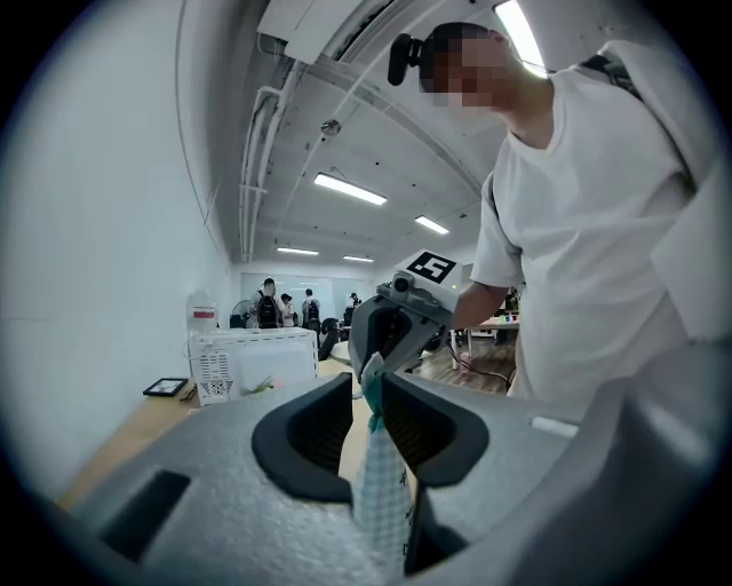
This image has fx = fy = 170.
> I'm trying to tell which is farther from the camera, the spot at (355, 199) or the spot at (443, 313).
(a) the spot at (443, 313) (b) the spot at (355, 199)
(b) the spot at (355, 199)
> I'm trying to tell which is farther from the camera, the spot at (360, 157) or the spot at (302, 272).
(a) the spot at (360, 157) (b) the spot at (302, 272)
(b) the spot at (302, 272)
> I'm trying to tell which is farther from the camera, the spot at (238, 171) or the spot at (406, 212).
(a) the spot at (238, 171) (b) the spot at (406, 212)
(b) the spot at (406, 212)
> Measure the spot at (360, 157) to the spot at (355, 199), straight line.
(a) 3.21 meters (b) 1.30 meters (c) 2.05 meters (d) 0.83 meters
(b) 1.30 meters
